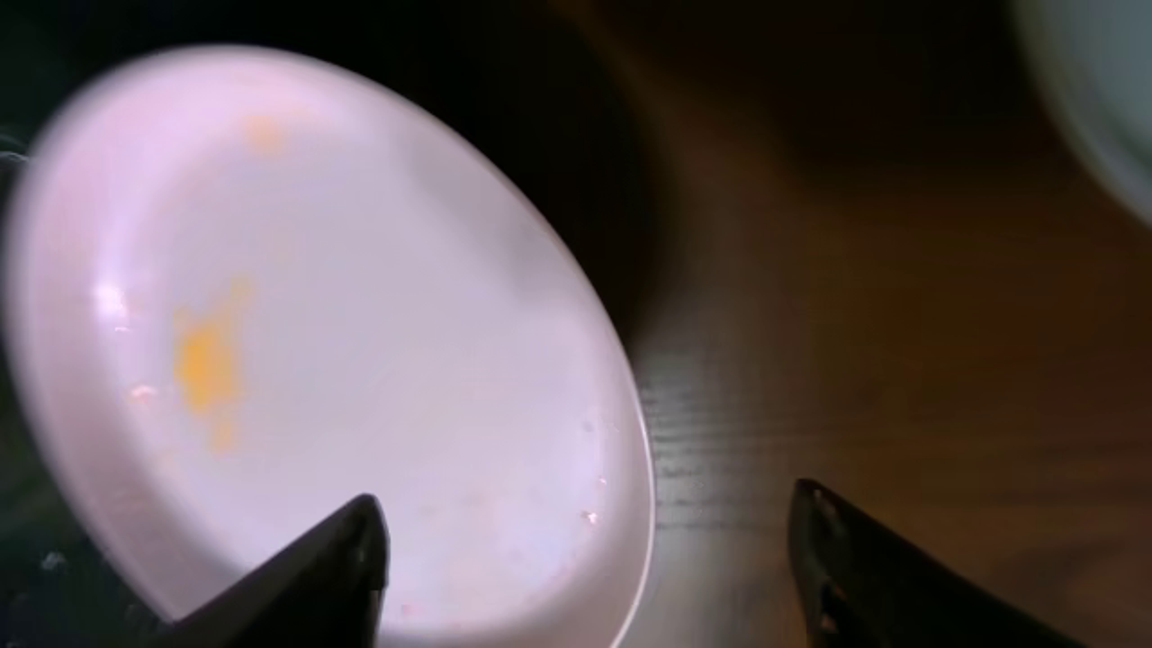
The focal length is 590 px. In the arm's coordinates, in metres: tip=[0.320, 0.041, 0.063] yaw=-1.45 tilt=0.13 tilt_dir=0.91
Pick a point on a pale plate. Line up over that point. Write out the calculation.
Pale plate: pixel (1098, 72)
Spot straight below the gripper: (596, 361)
Offset right in the image: about 0.105 m
Offset up in the image: about 0.075 m
Image right, in the arm's axes = (cos(yaw), sin(yaw)) = (cos(-1.45), sin(-1.45)) = (0.121, -0.993)
Image up, in the arm's axes = (-sin(yaw), cos(yaw)) = (0.993, 0.121)
Move = offset right * image right + offset up * image up = 0.105 * (0.121, -0.993) + 0.075 * (0.993, 0.121) = (0.087, -0.095) m
Goal = tip + move = (0.320, 0.041) + (0.087, -0.095) = (0.407, -0.054) m
Distance to move = sqrt(0.087^2 + (-0.095)^2) = 0.129 m
Lined up before the move (within 0.02 m)? 0.129 >= 0.02, so no
